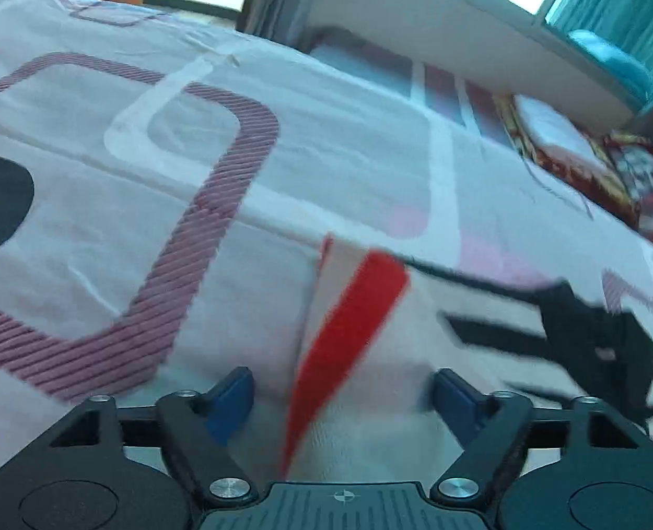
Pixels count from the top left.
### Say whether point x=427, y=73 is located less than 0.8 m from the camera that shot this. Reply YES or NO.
NO

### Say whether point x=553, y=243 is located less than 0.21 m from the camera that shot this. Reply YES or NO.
NO

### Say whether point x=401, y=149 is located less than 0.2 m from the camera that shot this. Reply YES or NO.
NO

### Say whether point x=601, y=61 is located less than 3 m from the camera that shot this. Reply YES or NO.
YES

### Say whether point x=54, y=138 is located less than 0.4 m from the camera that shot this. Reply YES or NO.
YES

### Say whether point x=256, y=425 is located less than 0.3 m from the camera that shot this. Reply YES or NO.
YES

